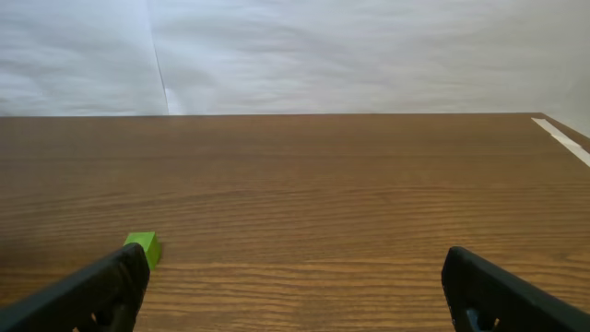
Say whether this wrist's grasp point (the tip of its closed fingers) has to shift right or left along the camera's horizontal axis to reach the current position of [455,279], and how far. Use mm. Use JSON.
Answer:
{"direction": "right", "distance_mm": 49}

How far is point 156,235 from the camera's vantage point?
34.3cm

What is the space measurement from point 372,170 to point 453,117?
0.939 ft

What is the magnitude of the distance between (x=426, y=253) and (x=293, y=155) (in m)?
0.247

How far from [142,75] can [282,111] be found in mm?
279

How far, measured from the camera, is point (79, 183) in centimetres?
42.3

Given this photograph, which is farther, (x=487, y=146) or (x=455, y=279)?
(x=487, y=146)

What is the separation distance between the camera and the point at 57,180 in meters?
0.429

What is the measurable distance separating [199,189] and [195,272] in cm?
14.0

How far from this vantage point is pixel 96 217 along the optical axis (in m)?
0.366

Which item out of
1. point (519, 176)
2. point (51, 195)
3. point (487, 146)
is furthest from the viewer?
point (487, 146)

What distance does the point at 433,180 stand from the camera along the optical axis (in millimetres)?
435

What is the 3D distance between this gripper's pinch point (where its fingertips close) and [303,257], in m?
0.225

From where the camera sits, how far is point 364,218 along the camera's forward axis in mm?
366

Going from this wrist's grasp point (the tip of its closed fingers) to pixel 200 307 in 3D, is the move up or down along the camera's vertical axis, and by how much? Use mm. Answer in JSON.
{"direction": "down", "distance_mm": 93}

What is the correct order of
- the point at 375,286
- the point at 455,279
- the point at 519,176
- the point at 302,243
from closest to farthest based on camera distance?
the point at 455,279 < the point at 375,286 < the point at 302,243 < the point at 519,176

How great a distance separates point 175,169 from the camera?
0.454 metres

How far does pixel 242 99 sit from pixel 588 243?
559 millimetres

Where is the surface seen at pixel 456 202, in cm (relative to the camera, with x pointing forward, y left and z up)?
(39.3, -21.3, -4.3)

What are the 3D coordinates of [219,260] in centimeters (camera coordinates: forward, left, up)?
(31.1, 7.6, -9.4)

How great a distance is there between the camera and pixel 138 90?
59.4 cm

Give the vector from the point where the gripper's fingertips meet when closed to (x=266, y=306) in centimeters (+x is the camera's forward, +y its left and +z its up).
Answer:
(16.9, 2.4, -9.2)

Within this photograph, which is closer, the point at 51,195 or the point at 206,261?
the point at 206,261

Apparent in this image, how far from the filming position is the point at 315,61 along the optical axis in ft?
1.877

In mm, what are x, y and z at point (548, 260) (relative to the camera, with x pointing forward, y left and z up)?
(314, -268, -96)

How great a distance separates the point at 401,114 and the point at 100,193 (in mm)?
558
